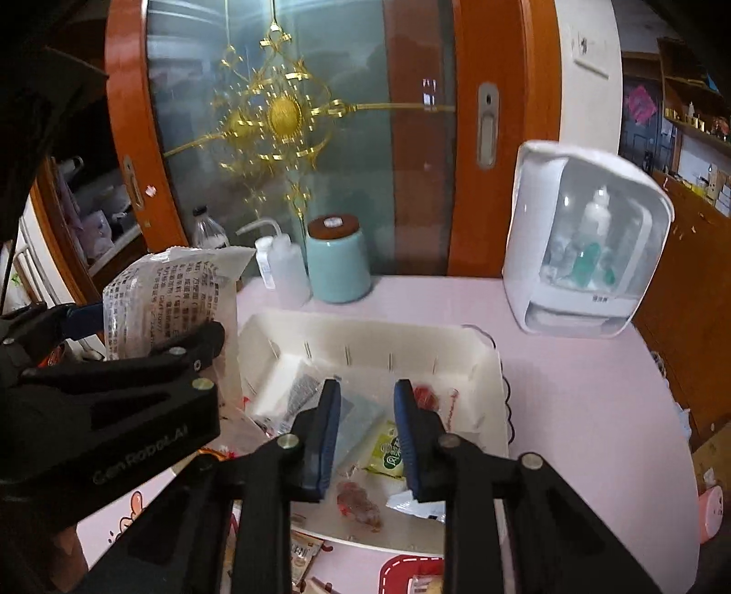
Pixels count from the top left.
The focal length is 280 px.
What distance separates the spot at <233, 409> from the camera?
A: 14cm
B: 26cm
A
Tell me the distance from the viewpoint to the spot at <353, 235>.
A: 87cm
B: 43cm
B
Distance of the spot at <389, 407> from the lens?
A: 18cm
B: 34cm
B
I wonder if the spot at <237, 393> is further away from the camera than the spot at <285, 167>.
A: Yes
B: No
B
